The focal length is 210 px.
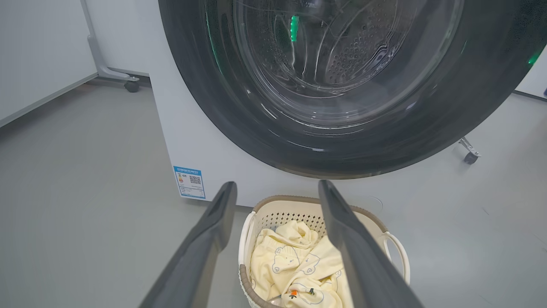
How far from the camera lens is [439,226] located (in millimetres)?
629

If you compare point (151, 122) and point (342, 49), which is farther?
point (151, 122)

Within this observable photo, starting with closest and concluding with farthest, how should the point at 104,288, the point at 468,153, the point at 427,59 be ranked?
the point at 427,59 < the point at 104,288 < the point at 468,153

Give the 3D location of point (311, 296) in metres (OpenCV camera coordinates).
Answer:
(0.063, 0.248, 0.348)

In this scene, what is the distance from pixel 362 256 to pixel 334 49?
34.7cm

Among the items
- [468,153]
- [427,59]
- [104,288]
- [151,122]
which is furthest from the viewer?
[468,153]

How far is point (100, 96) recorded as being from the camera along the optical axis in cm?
92.3

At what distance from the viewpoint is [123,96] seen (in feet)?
3.072

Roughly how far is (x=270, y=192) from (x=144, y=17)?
0.407 meters

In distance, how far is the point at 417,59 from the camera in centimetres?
30.8

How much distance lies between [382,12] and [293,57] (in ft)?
0.472

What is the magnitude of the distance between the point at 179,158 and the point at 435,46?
495mm

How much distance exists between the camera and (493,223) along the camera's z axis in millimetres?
669

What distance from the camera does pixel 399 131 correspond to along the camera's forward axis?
1.118 ft

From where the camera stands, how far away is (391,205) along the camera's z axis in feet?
1.687

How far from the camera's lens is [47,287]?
0.365 metres

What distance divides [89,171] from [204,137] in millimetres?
447

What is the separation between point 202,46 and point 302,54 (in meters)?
0.160

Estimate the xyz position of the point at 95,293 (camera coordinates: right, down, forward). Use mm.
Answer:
(-338, 274, 376)

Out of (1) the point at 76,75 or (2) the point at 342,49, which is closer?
(2) the point at 342,49

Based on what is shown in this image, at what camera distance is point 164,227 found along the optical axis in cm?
49.8

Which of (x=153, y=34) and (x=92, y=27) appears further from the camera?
(x=92, y=27)

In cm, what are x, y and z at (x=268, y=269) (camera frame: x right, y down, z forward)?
(-1.1, 23.5, 40.5)
